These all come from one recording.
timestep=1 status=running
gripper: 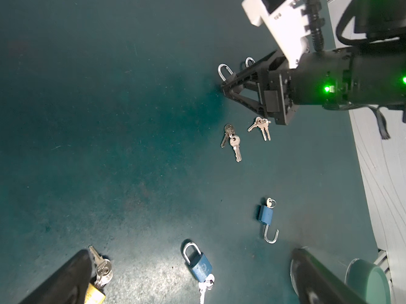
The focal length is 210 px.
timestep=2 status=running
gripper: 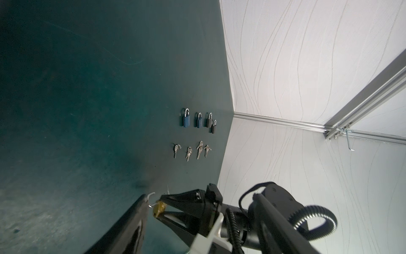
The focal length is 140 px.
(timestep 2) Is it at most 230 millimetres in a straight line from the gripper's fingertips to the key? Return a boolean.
false
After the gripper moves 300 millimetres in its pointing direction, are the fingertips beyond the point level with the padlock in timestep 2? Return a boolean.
true
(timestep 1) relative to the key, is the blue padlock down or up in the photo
down
